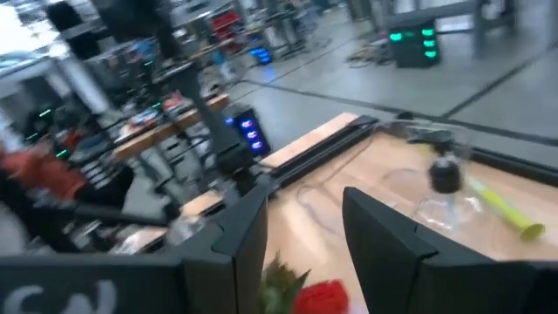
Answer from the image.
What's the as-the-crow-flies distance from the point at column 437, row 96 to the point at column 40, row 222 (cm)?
266.2 centimetres

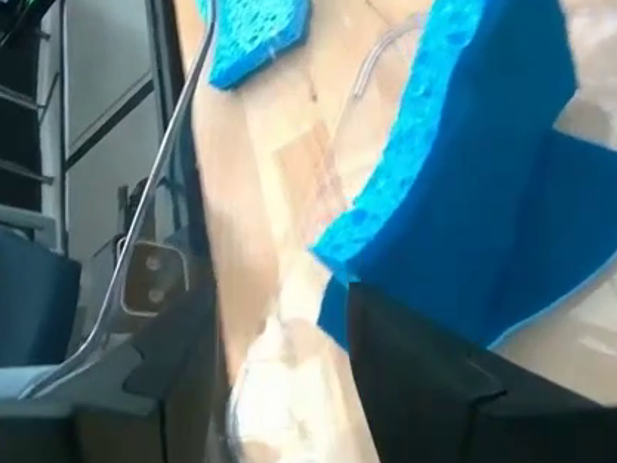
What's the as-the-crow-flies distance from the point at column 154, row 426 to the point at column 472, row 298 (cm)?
12.8 centimetres

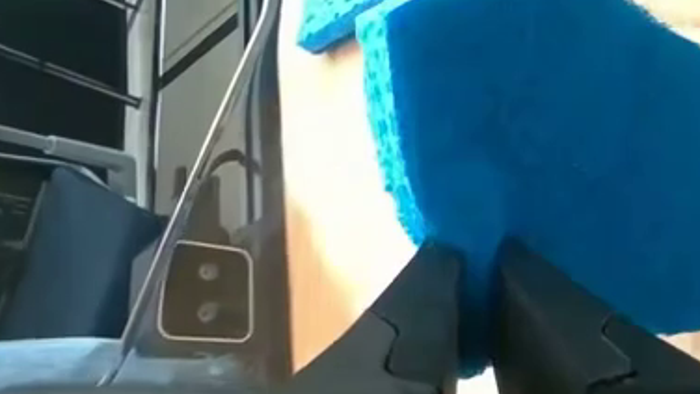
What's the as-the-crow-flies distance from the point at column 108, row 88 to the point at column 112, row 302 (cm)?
148.1 centimetres

